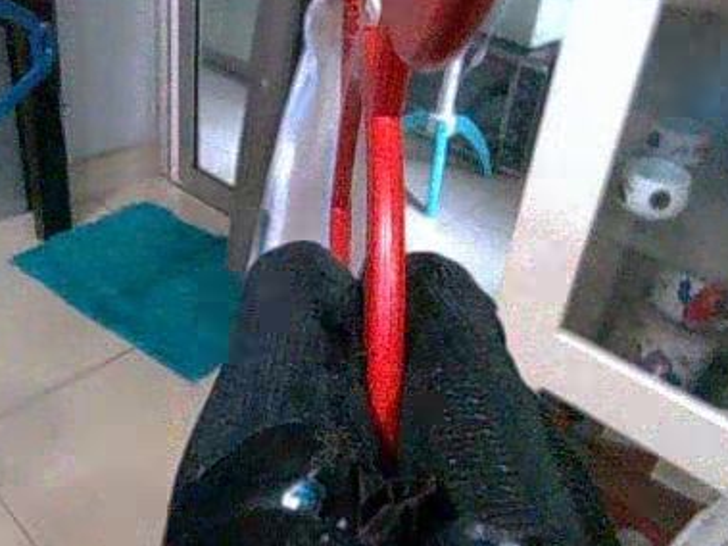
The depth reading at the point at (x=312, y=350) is 71 millimetres.
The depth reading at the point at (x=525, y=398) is 73 millimetres.
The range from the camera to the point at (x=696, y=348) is 682 millimetres.
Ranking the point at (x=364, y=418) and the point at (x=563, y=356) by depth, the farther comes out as the point at (x=563, y=356).
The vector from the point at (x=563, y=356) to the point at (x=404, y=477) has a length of 662 millimetres.
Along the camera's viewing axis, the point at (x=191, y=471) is 65 millimetres out.
